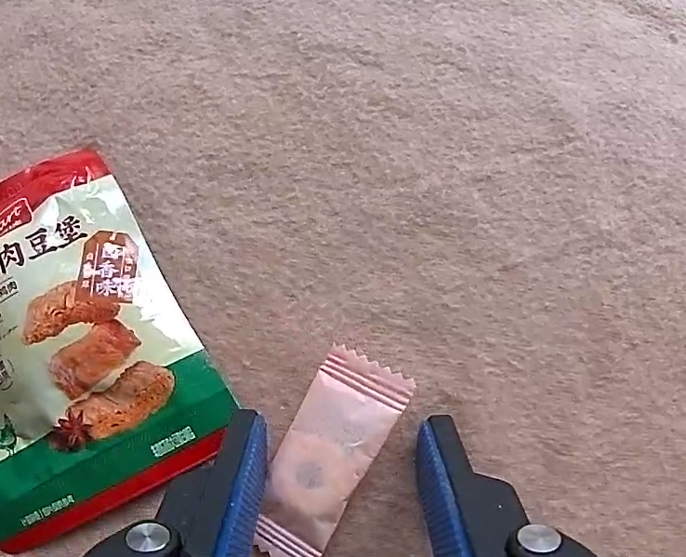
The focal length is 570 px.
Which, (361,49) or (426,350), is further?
(361,49)

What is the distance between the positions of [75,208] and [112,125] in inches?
1.34

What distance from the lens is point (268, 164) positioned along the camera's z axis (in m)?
0.151

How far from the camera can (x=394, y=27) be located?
6.61 inches

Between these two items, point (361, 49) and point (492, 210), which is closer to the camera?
point (492, 210)

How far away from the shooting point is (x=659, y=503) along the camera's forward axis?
114 mm

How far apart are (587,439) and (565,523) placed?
0.066ft

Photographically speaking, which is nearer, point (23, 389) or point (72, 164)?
point (23, 389)

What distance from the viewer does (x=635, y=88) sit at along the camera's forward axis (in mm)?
157

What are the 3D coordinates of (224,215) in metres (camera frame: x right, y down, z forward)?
(-0.031, -0.016, 0.146)

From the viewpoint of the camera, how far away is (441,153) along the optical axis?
5.92 inches

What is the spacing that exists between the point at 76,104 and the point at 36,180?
0.106 ft

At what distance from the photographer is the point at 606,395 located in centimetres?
12.5

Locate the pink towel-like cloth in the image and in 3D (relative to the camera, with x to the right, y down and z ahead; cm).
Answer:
[519,144], at (4.9, -3.7, 15.1)

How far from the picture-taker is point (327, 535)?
0.116 m

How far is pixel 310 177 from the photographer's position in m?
0.149

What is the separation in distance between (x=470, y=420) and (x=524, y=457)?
0.015 meters

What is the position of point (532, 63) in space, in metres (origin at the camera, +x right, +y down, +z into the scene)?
(0.058, -0.066, 0.161)

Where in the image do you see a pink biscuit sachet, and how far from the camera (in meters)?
(328,465), 0.122 meters
